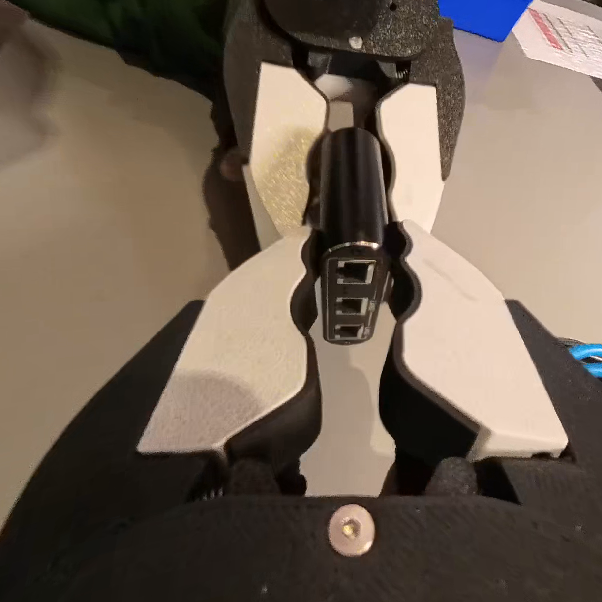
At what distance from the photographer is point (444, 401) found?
69 mm

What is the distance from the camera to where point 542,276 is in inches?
9.73

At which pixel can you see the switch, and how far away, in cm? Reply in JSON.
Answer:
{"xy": [349, 188], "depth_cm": 12.0}

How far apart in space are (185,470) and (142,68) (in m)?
0.297

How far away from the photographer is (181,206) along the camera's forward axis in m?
0.226

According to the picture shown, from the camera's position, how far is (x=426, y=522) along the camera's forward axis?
5.2cm

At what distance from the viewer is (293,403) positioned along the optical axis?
7.4 cm

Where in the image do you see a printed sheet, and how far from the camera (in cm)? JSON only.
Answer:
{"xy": [587, 45], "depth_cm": 48.5}

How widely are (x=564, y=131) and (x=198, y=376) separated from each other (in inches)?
17.09

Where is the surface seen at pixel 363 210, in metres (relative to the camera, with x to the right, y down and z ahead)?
(0.020, -0.028, 0.116)

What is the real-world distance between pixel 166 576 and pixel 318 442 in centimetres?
13.0

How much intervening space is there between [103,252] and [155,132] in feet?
0.300

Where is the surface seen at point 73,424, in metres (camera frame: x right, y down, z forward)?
(-0.037, 0.020, 0.076)

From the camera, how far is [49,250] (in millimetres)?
201

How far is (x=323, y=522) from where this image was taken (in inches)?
2.15

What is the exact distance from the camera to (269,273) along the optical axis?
105 mm
